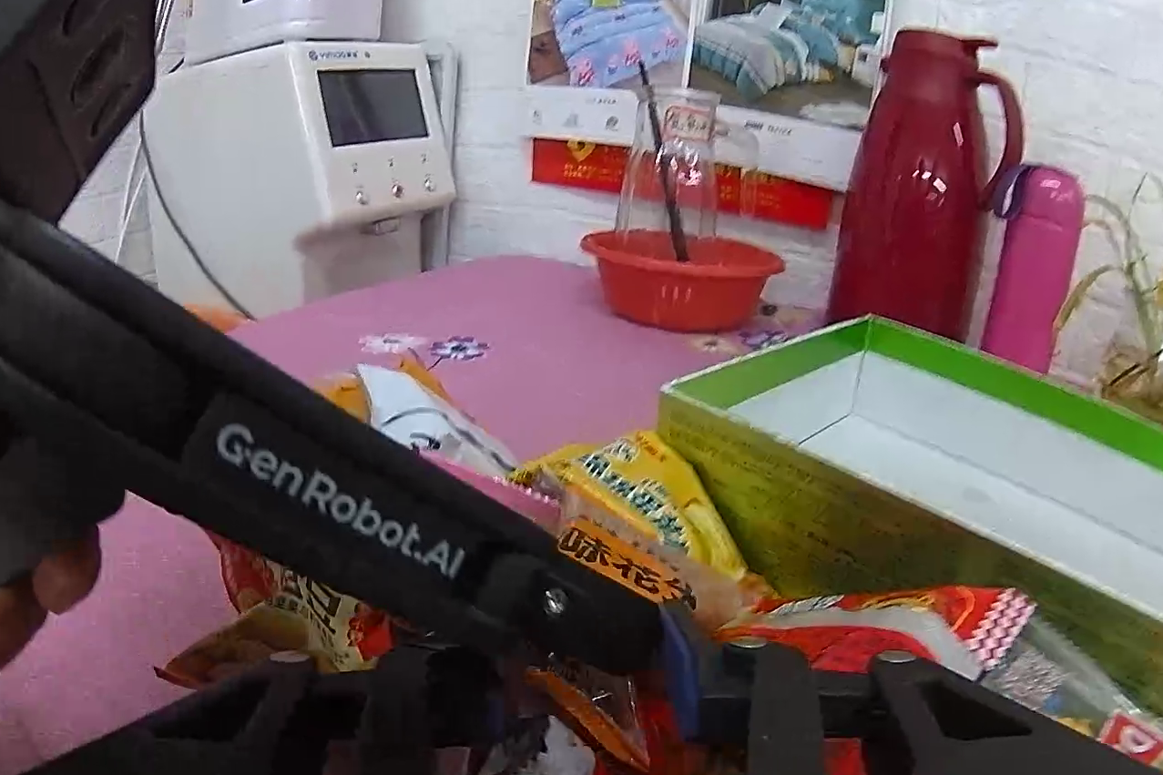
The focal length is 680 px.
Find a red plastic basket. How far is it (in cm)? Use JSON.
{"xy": [715, 291], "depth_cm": 54.4}
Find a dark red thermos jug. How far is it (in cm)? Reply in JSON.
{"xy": [907, 263], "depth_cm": 50.6}
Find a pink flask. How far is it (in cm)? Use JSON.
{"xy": [1044, 201], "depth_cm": 40.0}
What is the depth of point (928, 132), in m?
0.47
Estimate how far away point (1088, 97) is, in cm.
45.2
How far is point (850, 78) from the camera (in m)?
0.55
